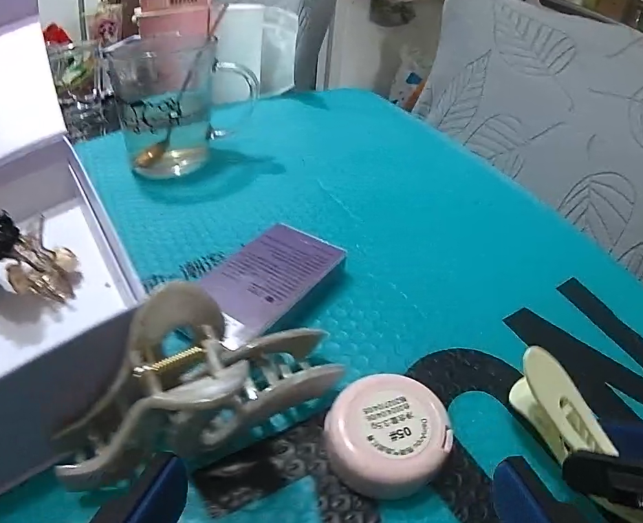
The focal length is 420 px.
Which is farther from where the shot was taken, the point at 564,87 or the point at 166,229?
the point at 564,87

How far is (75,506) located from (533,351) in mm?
197

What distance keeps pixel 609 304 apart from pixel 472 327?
0.119 metres

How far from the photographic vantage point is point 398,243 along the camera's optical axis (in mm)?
272

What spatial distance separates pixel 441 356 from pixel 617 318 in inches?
5.64

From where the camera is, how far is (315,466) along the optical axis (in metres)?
0.153

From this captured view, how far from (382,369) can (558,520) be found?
12.7 centimetres

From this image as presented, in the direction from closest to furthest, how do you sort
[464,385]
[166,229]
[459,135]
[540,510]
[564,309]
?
[540,510] < [464,385] < [564,309] < [166,229] < [459,135]

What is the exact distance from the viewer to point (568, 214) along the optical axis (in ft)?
1.218

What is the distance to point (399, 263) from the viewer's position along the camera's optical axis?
0.842 feet

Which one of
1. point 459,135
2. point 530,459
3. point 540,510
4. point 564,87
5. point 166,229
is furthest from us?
point 459,135

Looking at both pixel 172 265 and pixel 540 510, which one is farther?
pixel 172 265

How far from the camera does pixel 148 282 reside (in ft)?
0.758

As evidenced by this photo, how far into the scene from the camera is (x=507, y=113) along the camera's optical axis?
1.444ft

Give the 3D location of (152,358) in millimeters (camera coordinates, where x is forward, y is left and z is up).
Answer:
(129, 56, -30)

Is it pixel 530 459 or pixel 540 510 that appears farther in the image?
pixel 530 459

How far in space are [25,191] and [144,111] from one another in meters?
0.111

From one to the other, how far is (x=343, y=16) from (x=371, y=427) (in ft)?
6.796

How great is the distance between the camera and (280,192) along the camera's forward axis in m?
0.314

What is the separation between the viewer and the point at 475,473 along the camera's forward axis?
6.04 inches

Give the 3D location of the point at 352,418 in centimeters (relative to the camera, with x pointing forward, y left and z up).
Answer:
(14.9, -1.1, -5.8)

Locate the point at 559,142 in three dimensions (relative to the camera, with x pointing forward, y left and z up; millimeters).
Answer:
(387, -247, 137)

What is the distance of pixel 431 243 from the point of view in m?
0.275
